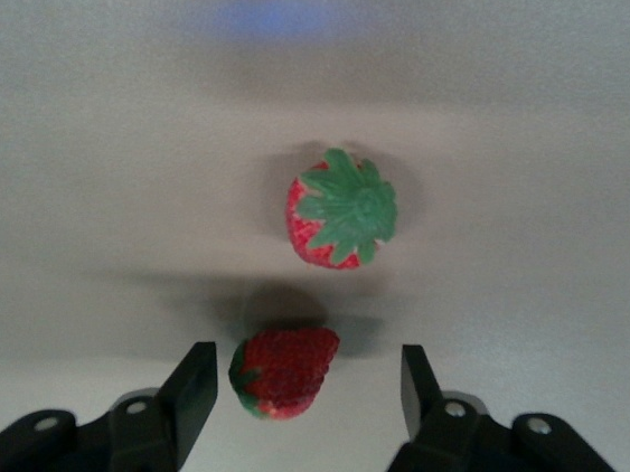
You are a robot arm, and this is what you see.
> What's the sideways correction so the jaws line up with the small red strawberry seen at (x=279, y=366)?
left: 1.0 cm
